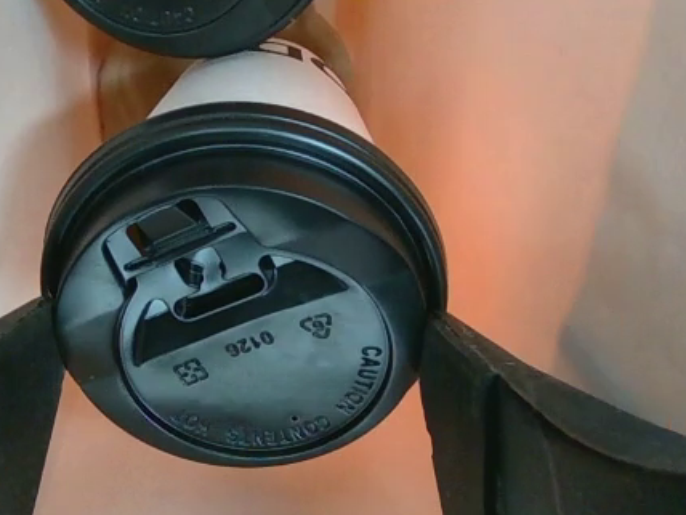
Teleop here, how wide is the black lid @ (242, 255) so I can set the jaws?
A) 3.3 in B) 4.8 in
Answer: A
